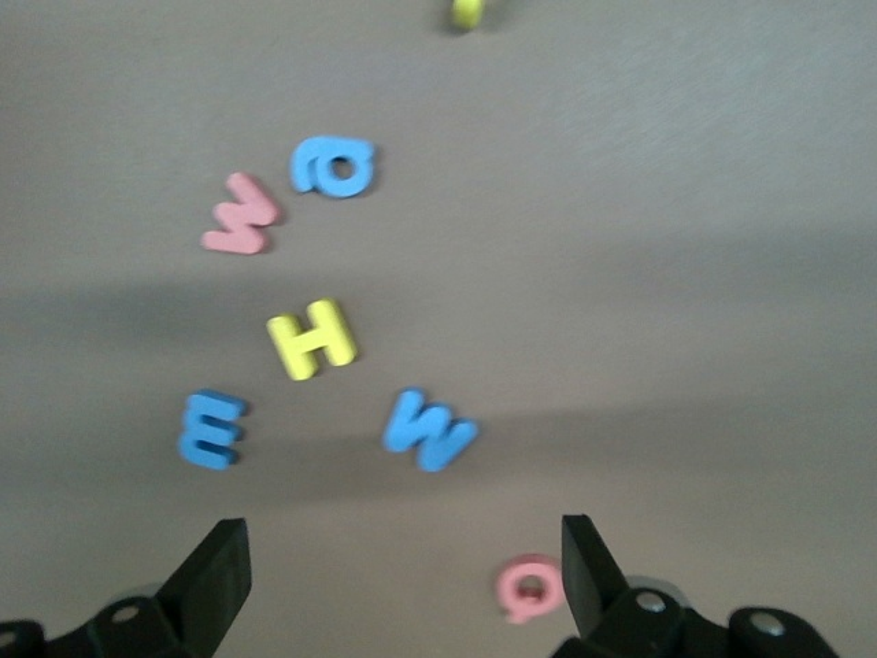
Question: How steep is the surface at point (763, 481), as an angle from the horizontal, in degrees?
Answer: 0

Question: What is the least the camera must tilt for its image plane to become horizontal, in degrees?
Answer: 13

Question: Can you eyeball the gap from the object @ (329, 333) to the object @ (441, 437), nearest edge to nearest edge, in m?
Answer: 0.027

